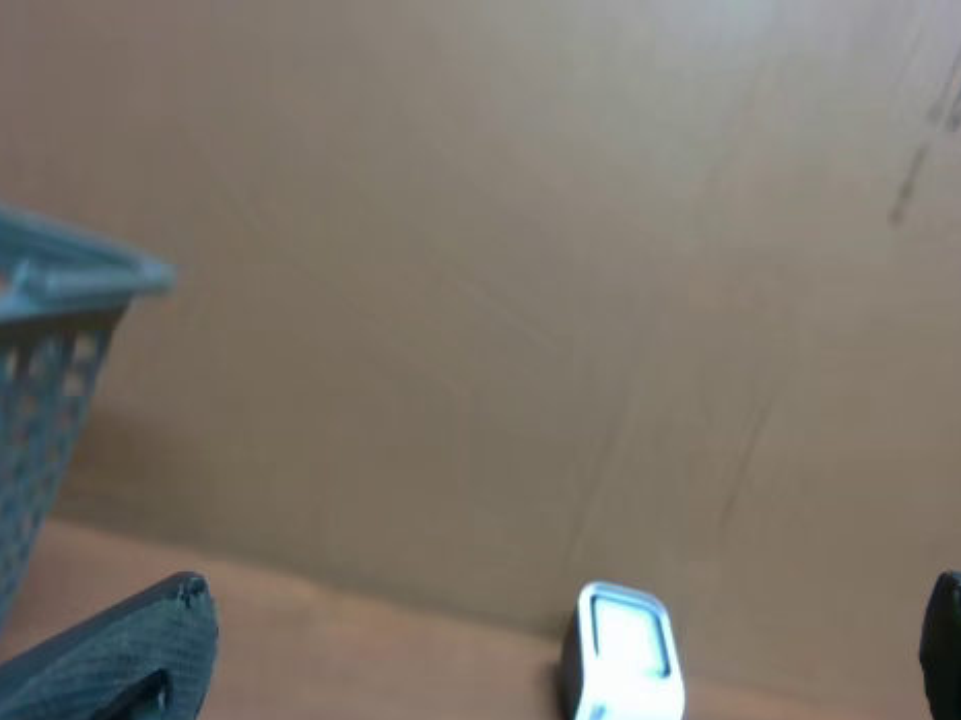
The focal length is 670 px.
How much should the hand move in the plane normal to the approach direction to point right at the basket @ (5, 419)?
left by 26.5 centimetres; down by 8.8 centimetres
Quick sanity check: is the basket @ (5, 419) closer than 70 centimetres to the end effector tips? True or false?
true
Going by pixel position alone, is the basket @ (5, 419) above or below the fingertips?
above
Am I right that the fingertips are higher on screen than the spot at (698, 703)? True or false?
true
